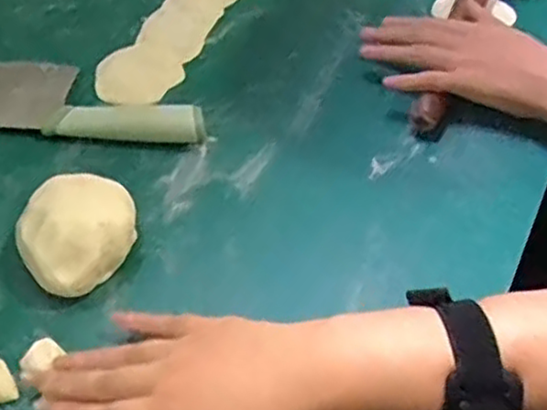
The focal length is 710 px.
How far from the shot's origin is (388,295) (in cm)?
47.5

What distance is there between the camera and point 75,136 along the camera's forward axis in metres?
0.54

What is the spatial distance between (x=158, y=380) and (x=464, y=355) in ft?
0.51

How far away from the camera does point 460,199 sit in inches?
20.23

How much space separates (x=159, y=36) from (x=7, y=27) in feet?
0.50

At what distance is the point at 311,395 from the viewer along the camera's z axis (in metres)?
0.34

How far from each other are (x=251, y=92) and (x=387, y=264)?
192mm

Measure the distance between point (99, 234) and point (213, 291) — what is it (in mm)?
82

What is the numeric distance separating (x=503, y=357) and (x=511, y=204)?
0.19 meters

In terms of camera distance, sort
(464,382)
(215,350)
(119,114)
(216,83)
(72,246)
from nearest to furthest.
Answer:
1. (464,382)
2. (215,350)
3. (72,246)
4. (119,114)
5. (216,83)

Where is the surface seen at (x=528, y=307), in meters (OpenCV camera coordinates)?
(0.126, 0.051, 0.350)

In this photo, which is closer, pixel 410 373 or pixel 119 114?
pixel 410 373

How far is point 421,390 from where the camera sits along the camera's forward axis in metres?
0.33

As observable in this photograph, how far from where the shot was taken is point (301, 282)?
0.48m

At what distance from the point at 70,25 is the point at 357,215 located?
326mm

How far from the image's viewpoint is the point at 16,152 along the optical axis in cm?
53.3

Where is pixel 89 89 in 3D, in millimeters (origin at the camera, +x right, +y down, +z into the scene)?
(-150, -94, 578)

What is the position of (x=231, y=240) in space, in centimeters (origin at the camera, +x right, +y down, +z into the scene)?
(-2.9, 2.4, 49.1)

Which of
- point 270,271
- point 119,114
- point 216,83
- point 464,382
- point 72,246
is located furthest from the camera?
point 216,83

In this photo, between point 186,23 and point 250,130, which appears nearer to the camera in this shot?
point 250,130

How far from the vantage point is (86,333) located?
17.61 inches

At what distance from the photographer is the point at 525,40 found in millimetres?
542
